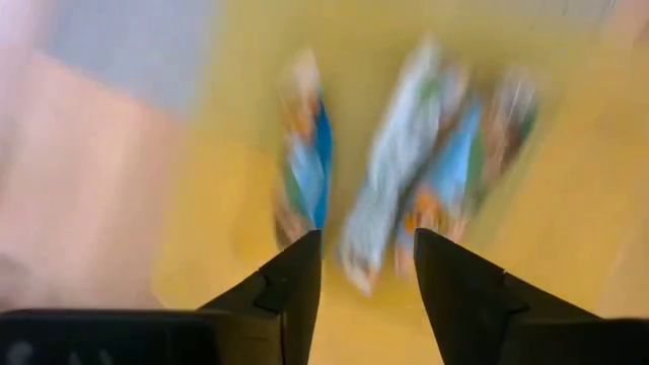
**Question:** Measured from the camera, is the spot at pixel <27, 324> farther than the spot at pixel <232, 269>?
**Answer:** no

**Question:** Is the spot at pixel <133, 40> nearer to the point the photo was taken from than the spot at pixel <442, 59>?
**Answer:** no

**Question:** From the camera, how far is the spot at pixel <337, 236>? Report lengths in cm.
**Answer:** about 21.4 centimetres

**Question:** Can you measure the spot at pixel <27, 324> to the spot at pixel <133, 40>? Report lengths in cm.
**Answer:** about 25.2 centimetres

